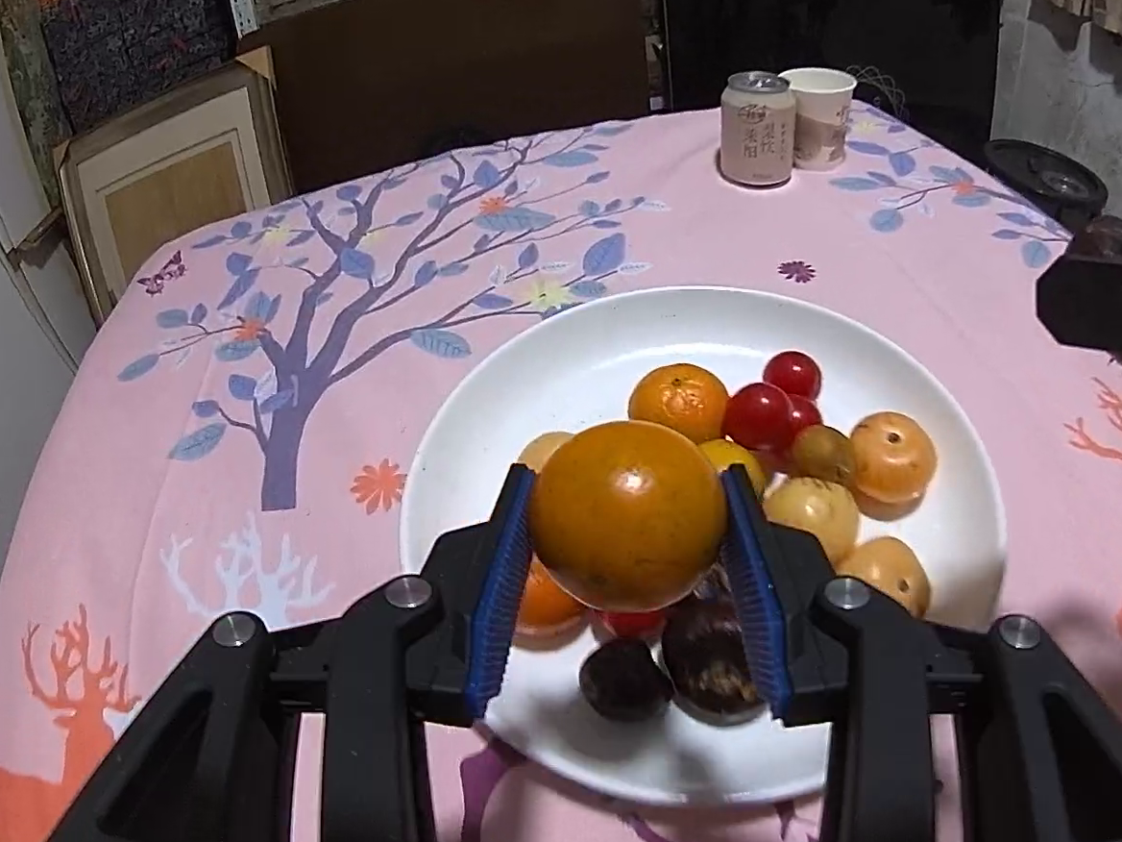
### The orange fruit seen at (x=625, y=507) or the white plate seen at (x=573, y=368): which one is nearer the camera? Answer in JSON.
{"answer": "orange fruit"}

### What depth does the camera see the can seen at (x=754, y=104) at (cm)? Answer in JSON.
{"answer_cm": 45.2}

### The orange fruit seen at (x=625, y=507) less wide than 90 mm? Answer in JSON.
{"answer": true}

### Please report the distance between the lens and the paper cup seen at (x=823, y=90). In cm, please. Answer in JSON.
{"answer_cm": 46.6}

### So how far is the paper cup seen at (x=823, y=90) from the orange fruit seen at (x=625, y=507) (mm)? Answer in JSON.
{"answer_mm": 476}

